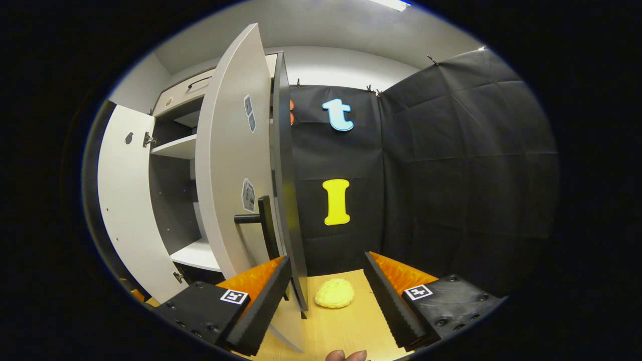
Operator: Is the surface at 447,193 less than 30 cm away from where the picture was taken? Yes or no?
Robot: no
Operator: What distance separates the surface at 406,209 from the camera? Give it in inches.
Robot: 34.3 in
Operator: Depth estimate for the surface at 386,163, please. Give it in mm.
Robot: 1014 mm
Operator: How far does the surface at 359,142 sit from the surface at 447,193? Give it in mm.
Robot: 647 mm
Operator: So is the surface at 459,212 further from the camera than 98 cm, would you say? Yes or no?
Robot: no
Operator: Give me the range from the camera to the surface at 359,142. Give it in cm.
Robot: 100.4 cm
